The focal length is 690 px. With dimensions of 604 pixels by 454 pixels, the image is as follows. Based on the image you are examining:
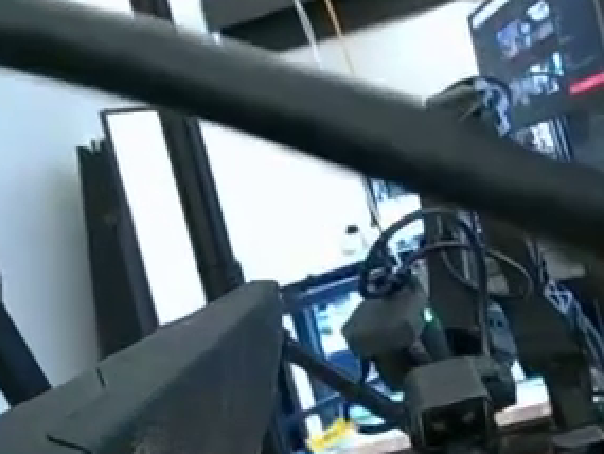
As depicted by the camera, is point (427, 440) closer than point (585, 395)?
Yes

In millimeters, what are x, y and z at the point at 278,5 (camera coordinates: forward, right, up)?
(3559, -109, 1139)

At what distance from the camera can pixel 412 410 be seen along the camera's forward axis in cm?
42.8

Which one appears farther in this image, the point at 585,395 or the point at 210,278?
the point at 210,278

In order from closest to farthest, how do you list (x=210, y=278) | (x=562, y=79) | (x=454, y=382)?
(x=454, y=382) < (x=210, y=278) < (x=562, y=79)

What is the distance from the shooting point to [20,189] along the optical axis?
309.2cm

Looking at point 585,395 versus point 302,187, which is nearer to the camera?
point 585,395

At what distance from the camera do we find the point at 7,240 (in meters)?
2.979

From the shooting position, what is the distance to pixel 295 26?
3.548 meters

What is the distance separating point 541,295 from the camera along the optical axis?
69.2 cm

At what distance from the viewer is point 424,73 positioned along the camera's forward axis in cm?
336.3

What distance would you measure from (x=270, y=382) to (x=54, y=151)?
3429 millimetres

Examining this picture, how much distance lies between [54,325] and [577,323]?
276.1 centimetres

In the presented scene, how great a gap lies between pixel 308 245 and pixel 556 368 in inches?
109.09

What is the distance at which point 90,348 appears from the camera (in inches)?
129.81

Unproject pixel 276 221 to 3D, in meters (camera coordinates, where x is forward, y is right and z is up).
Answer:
(3.521, -0.110, 0.029)

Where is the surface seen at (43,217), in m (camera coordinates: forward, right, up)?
(3.195, -1.081, 0.047)

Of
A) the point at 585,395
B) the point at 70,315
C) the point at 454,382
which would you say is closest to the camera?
the point at 454,382

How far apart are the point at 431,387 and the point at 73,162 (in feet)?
10.660

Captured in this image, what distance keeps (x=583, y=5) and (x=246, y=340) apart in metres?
1.334

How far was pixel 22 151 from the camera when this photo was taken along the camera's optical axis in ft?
10.334

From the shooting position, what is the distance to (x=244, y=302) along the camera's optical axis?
100 millimetres

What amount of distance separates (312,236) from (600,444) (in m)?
3.068
